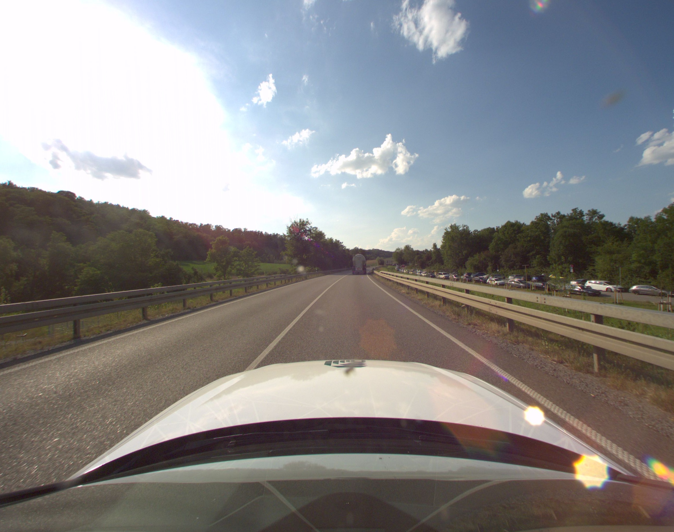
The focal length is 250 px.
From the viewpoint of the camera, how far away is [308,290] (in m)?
16.0

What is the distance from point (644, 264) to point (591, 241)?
107 feet

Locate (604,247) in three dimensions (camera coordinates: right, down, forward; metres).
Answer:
(60.86, -3.95, 58.44)

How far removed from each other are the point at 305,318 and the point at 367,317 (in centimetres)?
176

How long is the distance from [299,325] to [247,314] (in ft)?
7.77

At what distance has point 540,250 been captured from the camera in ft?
239

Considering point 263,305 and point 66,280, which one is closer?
point 263,305

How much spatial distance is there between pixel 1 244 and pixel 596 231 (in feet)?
559

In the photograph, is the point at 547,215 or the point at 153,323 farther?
the point at 547,215

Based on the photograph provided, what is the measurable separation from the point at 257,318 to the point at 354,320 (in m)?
2.83

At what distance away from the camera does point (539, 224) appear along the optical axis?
77.4m

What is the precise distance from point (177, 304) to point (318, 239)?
176 ft

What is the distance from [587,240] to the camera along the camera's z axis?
2583 inches

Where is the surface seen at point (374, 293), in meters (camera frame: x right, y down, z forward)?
(1.77, 1.55, 13.51)

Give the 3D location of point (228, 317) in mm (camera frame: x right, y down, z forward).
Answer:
(-3384, 1560, 7562)

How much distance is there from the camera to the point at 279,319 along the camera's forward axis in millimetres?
7212

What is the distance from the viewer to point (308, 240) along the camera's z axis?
56.5 metres

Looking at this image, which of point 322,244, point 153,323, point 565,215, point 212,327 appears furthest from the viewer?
point 565,215

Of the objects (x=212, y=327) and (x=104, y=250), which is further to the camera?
(x=104, y=250)

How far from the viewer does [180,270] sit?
3060 inches

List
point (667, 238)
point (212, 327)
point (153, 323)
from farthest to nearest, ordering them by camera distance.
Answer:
point (667, 238), point (153, 323), point (212, 327)

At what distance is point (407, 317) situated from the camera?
23.8ft

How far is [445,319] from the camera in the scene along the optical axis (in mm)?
6862
